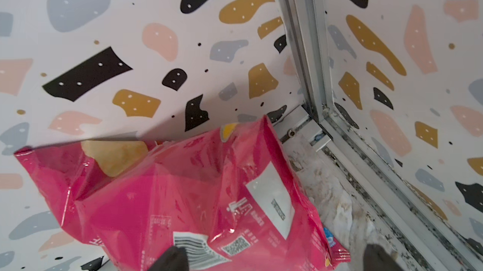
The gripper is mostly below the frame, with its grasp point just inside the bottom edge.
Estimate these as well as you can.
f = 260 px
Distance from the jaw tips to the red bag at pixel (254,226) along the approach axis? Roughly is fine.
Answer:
2 inches from the fingertips.
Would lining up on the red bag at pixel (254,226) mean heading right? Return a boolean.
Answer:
false
